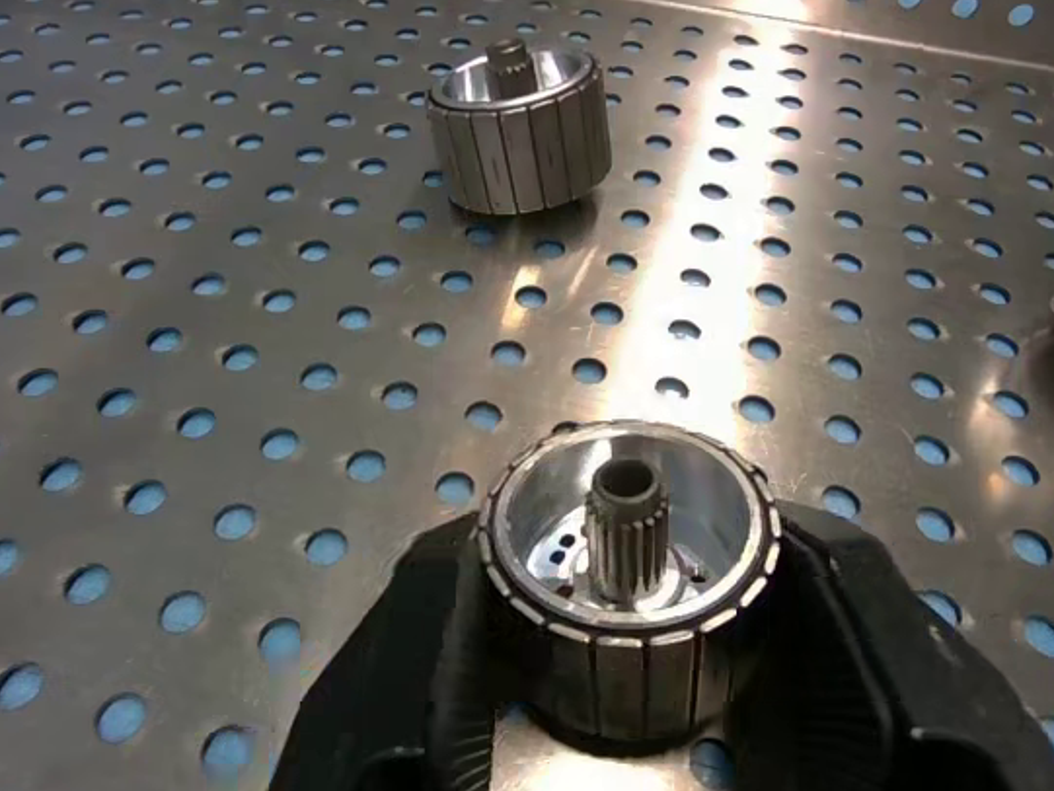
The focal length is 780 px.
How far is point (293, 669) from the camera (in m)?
0.106
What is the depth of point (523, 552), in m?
0.106
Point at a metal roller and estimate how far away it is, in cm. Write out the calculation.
Position in the image: (521, 127)
Endpoints: (507, 39), (532, 211)
Size in pixels = √((532 − 507)² + (211 − 39)²) = 174 px
Physical size ≈ 3.5 cm
Depth = focal length × physical size ÷ size in pixels = 780 × 3.5 ÷ 174 = 15.7 cm
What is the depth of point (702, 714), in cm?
9.2
